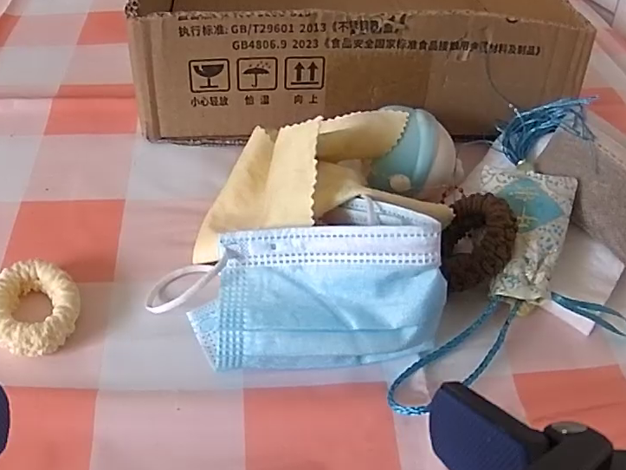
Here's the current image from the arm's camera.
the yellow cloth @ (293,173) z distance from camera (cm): 26.2
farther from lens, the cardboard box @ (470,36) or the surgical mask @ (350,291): cardboard box
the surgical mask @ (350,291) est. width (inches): 2.1
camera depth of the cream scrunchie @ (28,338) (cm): 24.8
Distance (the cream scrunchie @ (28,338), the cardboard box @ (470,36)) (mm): 256
